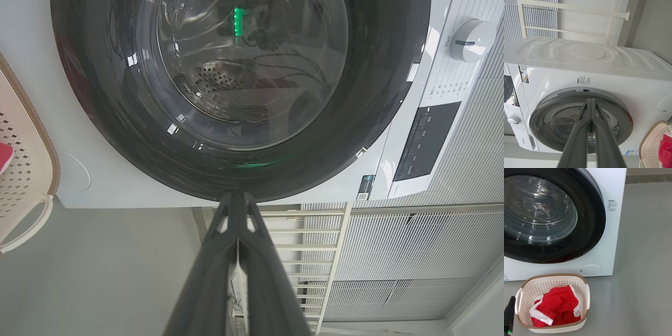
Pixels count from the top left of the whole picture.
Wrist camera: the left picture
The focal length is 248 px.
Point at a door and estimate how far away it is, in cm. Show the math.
Pixel: (368, 108)
Edge pixels: (74, 92), (407, 92)
Apparent size = 407 - 74 = 333 px
Real size ~ 47.7 cm
Depth = focal length * real size / apparent size = 248 * 47.7 / 333 = 35.5 cm
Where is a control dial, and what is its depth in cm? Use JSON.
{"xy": [467, 40], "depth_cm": 33.5}
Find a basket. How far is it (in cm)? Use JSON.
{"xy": [38, 154], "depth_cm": 40.4}
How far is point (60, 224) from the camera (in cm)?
59.3
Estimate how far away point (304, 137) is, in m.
0.415
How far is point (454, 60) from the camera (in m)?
0.368
